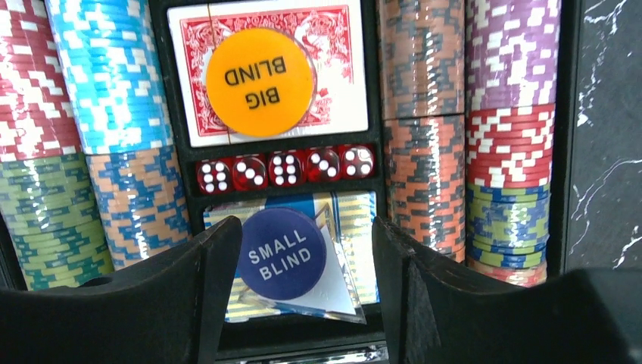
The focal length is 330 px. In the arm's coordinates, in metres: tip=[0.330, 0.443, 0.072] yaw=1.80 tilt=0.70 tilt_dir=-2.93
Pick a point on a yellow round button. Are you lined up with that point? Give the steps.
Yellow round button: at (260, 77)
Spot straight below the gripper: (304, 216)
Gap right in the image ~ -0.020 m
Gap up in the image ~ 0.065 m
Image right, in the arm's axes = (cos(yaw), sin(yaw)) = (cos(1.80), sin(1.80)) = (-0.227, 0.974)
Image up, in the arm's axes = (-sin(yaw), cos(yaw)) = (-0.974, -0.227)
Move = gap right * image right + gap up * image up = -0.020 * (-0.227, 0.974) + 0.065 * (-0.974, -0.227) = (-0.059, -0.034) m
New position = tip + move = (0.330, 0.443) + (-0.059, -0.034) = (0.271, 0.409) m
Distance to move = sqrt((-0.059)**2 + (-0.034)**2) = 0.068 m
Lined up (within 0.02 m)? 0.068 >= 0.02, so no
